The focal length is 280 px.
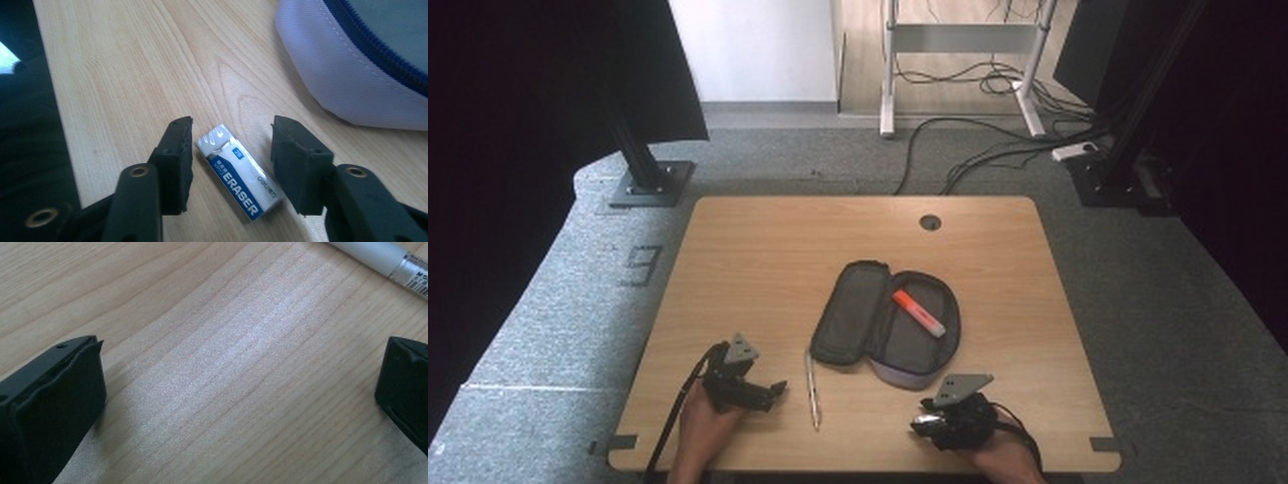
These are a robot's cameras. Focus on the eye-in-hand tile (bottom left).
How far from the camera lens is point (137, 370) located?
0.102m

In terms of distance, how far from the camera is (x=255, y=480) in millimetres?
89

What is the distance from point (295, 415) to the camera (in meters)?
0.096

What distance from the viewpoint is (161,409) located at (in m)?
0.098

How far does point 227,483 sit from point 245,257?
0.089 metres

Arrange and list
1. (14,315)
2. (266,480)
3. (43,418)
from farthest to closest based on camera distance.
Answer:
(14,315) > (266,480) > (43,418)

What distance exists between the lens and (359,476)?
0.291 feet

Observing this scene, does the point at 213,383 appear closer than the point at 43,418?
No

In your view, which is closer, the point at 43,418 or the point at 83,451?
the point at 43,418

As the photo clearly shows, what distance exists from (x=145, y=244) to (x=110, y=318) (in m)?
0.039

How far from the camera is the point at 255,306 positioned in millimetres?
110

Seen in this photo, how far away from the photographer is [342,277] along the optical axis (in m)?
0.114

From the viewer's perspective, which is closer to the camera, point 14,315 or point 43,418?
point 43,418

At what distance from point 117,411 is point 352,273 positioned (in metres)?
0.109

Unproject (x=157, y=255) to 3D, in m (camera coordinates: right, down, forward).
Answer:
(-0.025, -0.047, 0.120)

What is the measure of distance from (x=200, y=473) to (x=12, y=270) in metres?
0.114

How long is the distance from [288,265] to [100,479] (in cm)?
10.7

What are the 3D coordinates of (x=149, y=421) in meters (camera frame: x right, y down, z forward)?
(-0.022, 0.020, 0.096)

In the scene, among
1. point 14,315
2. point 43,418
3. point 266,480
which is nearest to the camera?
point 43,418

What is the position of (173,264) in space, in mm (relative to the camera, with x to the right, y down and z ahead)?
(-17, -42, 118)

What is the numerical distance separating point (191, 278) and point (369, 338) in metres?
0.075

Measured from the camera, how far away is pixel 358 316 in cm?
10.8

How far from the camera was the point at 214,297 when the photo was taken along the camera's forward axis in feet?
0.367
